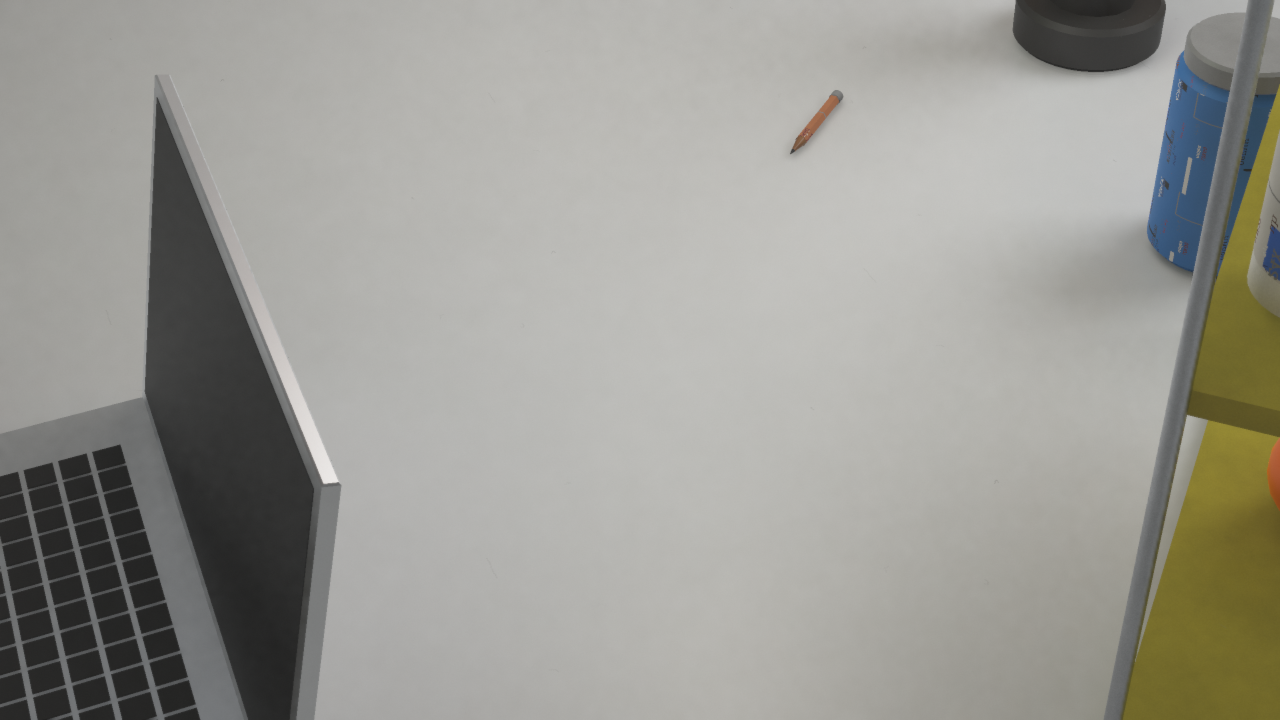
Tell me if the pencil @ x=817, y=120 is nearer to the camera than 3000 mm. True or false?
True.
How far is the surface at x=189, y=78 from where the picture was taken, in mm?
1410 mm.
How do the surface at x=1019, y=131 and the surface at x=185, y=621 compare, which is closer to the camera?
The surface at x=185, y=621.
From the camera, how far is the surface at x=175, y=445, in mm?
1020 mm.
Which has the lower depth value, the surface at x=1140, y=182 or the surface at x=42, y=544?
The surface at x=42, y=544.
The surface at x=10, y=691 closer than 500 mm to the lens? True or false?
False.
How distant is the surface at x=175, y=445 from the pencil @ x=817, y=120, in mm?
531 mm.
